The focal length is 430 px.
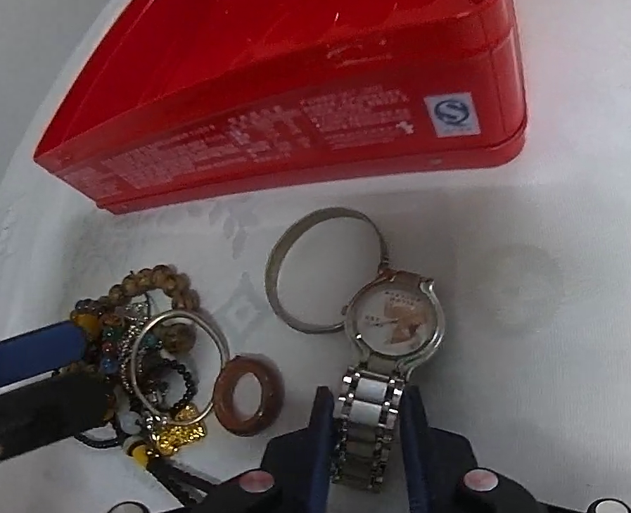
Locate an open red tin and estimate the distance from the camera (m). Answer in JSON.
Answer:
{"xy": [295, 125], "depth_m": 0.149}

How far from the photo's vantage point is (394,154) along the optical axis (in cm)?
15.3

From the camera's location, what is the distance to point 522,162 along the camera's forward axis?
0.463 feet

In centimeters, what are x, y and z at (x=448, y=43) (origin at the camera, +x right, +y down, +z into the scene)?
(3.4, -5.8, 10.2)

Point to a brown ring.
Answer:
(225, 396)

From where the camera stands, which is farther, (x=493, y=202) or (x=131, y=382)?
(x=131, y=382)

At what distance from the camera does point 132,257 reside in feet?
0.742

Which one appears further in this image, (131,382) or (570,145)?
(131,382)

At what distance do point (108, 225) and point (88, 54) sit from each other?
1.354 feet

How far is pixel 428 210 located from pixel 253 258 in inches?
2.96

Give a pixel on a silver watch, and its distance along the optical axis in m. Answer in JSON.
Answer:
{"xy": [394, 318], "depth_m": 0.122}

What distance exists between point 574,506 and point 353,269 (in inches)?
4.30

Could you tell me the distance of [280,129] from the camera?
0.501ft

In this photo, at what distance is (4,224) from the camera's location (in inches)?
15.72

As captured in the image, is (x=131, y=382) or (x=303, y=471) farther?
(x=131, y=382)

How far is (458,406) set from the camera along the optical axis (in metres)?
0.119

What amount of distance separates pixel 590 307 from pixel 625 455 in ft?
0.153

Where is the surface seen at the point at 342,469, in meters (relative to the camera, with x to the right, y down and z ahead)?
(0.007, 0.063, 0.116)

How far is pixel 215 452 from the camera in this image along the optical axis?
0.152 metres

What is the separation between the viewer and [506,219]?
13.6 cm

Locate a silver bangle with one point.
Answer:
[273,272]
